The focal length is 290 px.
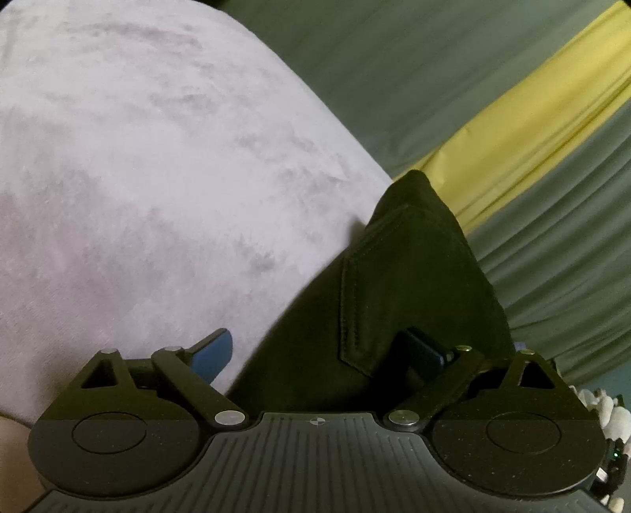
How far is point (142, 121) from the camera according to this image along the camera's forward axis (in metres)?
0.182

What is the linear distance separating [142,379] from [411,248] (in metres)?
0.164

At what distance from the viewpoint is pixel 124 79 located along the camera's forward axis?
0.185m

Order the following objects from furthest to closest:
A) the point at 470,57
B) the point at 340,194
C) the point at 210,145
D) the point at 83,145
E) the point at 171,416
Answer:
1. the point at 470,57
2. the point at 340,194
3. the point at 210,145
4. the point at 83,145
5. the point at 171,416

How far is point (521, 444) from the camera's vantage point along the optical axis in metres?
0.042

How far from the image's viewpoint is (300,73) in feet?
3.372

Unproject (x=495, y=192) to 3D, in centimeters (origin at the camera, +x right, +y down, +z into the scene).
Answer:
(65.2, -25.6, 90.7)

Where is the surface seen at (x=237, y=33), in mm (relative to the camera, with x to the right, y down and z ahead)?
(-162, -456, 431)

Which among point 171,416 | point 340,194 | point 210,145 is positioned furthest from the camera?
point 340,194

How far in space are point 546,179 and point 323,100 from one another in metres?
0.925

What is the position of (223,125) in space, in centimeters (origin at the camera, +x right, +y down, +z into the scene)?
(-9.3, -13.2, 24.9)

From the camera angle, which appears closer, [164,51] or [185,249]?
[185,249]

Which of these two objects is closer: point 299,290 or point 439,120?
point 299,290

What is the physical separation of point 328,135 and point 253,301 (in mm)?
320

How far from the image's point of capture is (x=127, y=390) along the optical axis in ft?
0.202

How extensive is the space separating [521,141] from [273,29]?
112.7cm

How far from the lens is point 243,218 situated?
20.7 cm

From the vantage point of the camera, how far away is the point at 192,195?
185 mm

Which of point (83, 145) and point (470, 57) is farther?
point (470, 57)

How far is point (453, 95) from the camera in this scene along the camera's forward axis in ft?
2.618

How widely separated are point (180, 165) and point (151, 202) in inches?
1.80

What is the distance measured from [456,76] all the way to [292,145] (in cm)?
84.0

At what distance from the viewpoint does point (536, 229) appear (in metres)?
0.920
